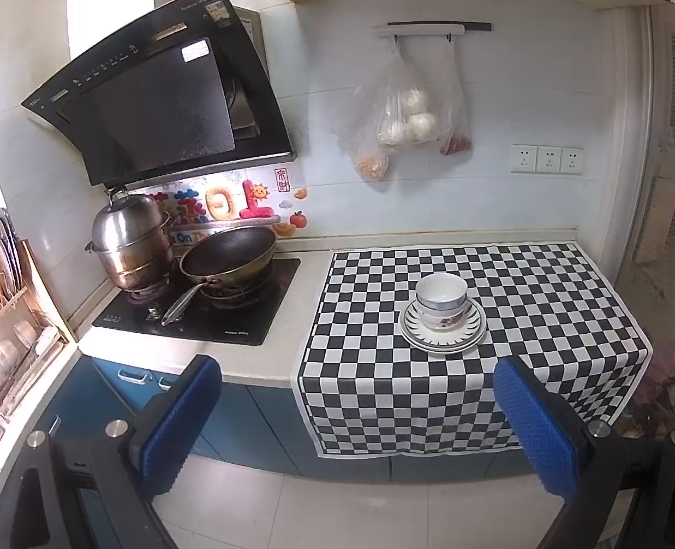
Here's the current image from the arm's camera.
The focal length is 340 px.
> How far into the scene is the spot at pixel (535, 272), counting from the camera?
roughly 912 mm
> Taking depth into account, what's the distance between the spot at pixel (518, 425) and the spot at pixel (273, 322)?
roughly 860 mm
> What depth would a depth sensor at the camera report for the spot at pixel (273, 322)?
roughly 916 mm
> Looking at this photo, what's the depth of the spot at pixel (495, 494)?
roughly 1020 mm
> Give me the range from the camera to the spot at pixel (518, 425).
roughly 93 mm
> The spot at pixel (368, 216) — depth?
roughly 1121 mm
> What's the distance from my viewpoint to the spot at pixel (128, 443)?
roughly 69 mm
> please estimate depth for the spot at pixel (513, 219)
roughly 1030 mm
